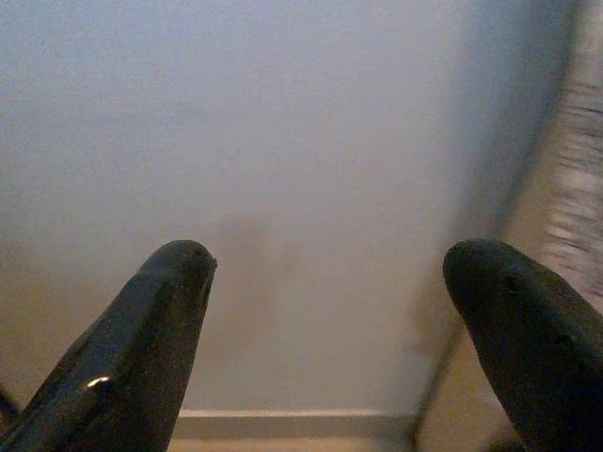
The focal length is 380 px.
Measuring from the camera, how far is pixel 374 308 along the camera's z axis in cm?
54.6

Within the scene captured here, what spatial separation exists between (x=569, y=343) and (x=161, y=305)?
7.0 cm

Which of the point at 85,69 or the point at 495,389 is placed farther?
the point at 85,69

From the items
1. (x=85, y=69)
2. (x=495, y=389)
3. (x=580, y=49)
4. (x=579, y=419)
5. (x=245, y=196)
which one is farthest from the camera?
(x=245, y=196)

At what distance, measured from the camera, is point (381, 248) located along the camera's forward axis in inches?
18.92

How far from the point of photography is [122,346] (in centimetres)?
6.0

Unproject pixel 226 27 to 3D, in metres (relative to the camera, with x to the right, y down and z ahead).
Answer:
(-0.066, -0.169, 0.329)

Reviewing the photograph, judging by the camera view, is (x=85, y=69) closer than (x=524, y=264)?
No

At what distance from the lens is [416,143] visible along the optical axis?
394 millimetres

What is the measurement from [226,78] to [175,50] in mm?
49

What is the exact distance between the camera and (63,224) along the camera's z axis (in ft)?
1.505

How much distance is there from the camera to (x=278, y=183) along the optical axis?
42.4cm

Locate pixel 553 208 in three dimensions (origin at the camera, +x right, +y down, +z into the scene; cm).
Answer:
(16.2, -0.9, 24.6)

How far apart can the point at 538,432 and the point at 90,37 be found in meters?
0.403

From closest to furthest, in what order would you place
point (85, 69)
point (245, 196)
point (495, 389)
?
point (495, 389) < point (85, 69) < point (245, 196)

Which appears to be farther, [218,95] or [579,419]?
[218,95]

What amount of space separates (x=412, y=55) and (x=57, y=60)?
32.1 centimetres

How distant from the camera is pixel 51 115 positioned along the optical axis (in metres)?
0.377

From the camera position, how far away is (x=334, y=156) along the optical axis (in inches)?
15.91

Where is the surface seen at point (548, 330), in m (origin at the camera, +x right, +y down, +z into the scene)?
(0.043, 0.019, 0.066)

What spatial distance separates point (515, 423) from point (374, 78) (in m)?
0.330

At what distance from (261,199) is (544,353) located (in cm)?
38.2

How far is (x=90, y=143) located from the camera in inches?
15.60
